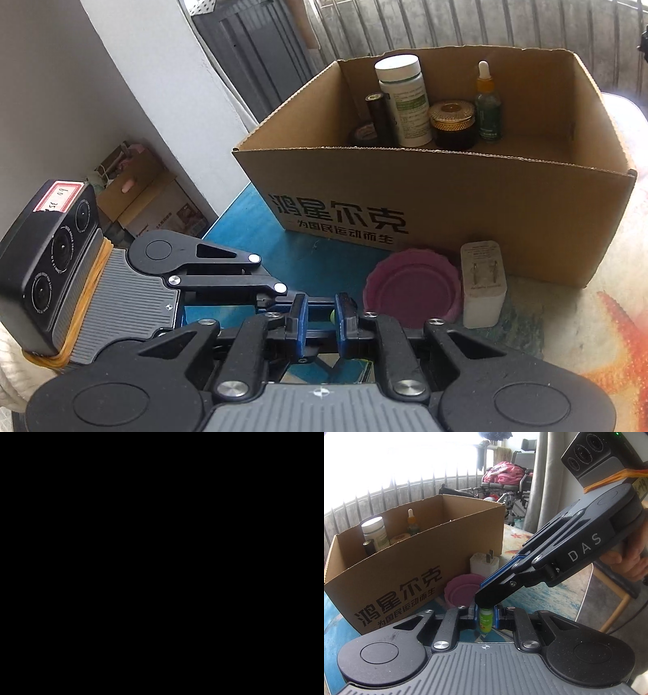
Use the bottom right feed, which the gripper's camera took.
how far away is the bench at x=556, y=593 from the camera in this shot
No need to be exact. approximately 26 cm
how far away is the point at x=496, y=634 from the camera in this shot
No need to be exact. approximately 19 cm
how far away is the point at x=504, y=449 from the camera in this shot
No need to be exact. approximately 171 cm
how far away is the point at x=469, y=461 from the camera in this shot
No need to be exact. approximately 165 cm
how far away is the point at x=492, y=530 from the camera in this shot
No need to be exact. approximately 27 cm
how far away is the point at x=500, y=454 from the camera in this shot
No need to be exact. approximately 175 cm
